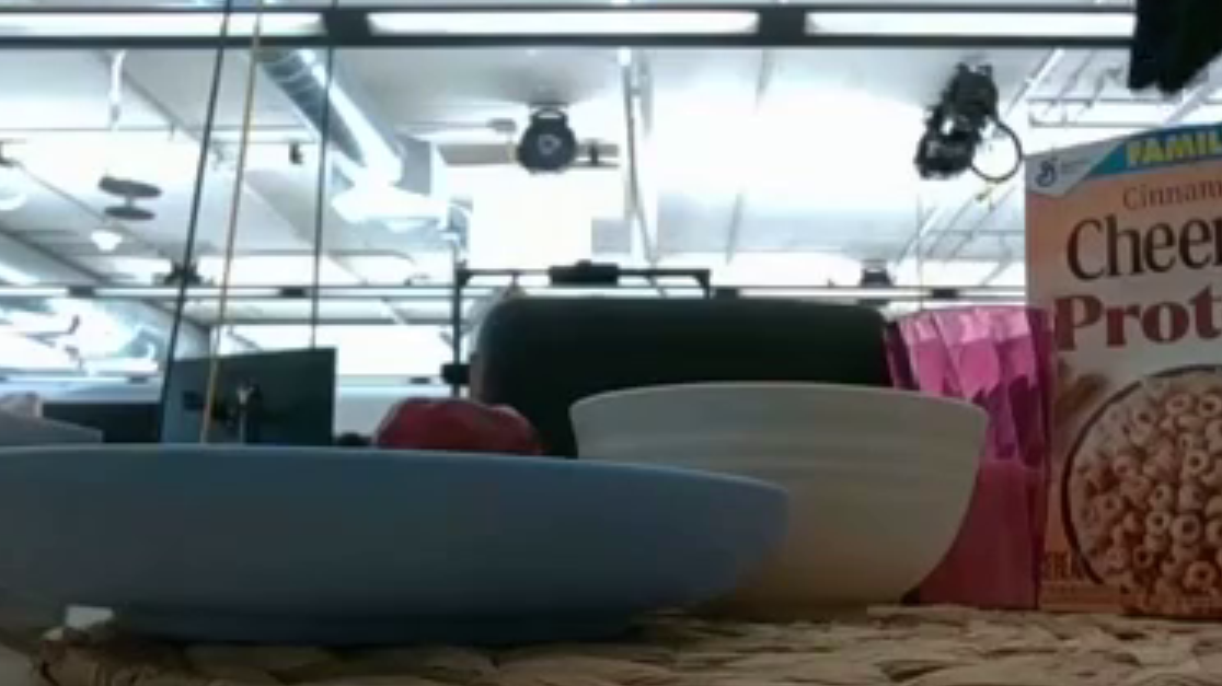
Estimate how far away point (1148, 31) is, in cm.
62.2
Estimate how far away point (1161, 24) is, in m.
0.616
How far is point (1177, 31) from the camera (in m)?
0.609
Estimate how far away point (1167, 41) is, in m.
0.616
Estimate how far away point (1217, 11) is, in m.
0.651
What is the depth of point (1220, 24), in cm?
65.0
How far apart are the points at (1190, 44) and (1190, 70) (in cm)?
1.6
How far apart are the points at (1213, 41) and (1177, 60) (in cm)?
2.2
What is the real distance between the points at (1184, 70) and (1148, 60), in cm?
5.3
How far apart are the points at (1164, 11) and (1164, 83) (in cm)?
6.9
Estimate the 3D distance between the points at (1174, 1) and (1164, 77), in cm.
7.1
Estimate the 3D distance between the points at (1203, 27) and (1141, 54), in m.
0.062
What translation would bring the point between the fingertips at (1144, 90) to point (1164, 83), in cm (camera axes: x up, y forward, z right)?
0.8, 1.2, 1.8
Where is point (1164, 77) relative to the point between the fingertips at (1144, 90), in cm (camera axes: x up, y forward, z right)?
1.2, 1.1, 1.7
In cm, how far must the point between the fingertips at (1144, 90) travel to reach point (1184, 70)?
2.9
